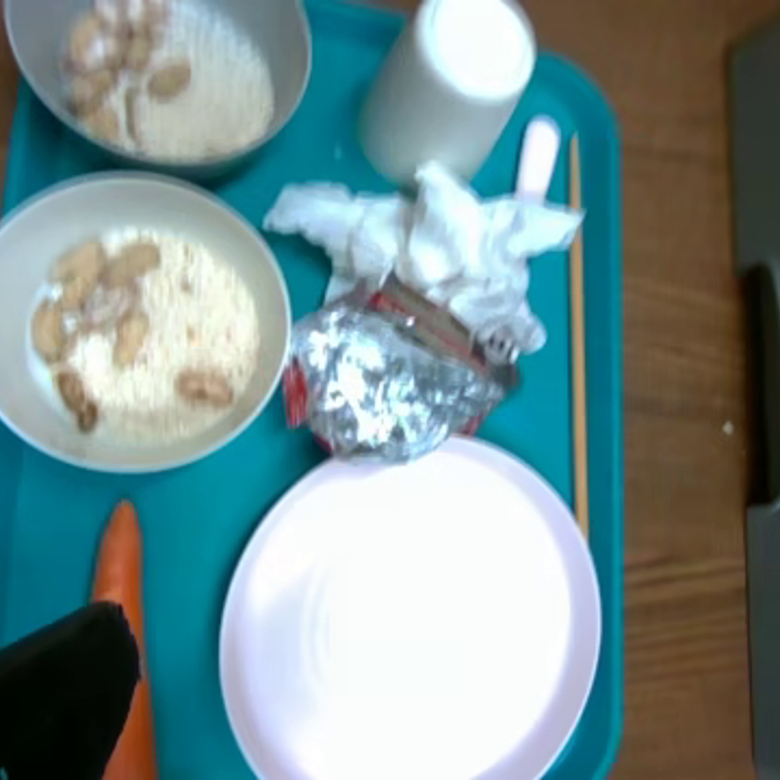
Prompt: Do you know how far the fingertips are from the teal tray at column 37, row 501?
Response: Looks like 27.1 cm.

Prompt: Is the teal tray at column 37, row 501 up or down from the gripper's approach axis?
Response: It's down in the gripper's frame.

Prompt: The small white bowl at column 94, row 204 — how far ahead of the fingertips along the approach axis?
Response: 22.4 cm.

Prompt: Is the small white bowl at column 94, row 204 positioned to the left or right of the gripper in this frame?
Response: It's left for the small white bowl at column 94, row 204.

